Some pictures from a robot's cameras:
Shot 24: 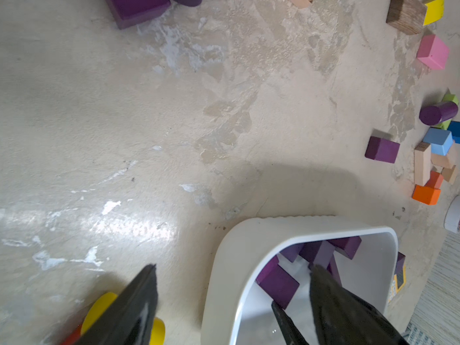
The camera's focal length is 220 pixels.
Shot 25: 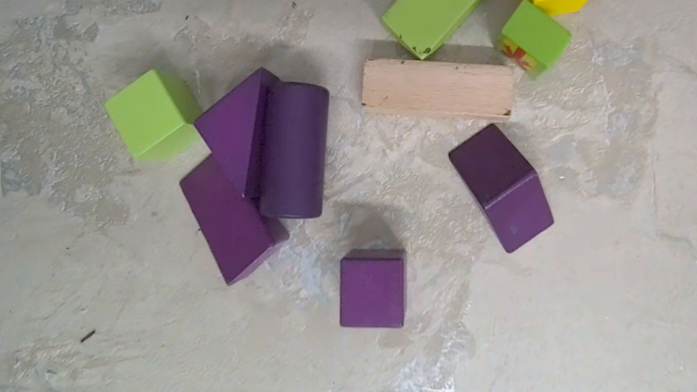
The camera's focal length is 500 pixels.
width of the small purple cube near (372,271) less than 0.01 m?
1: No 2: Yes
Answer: 1: No
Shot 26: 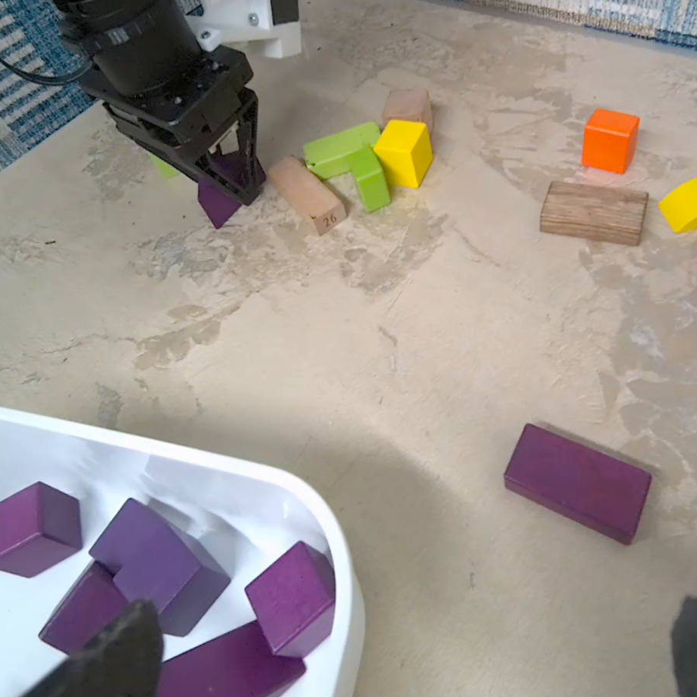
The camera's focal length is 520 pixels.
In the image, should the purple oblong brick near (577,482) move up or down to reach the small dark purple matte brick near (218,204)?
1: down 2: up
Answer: 2: up
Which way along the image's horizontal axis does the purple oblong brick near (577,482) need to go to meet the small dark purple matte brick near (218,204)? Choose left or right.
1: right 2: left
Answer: 2: left
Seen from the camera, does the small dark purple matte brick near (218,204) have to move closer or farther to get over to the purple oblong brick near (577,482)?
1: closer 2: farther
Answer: 1: closer
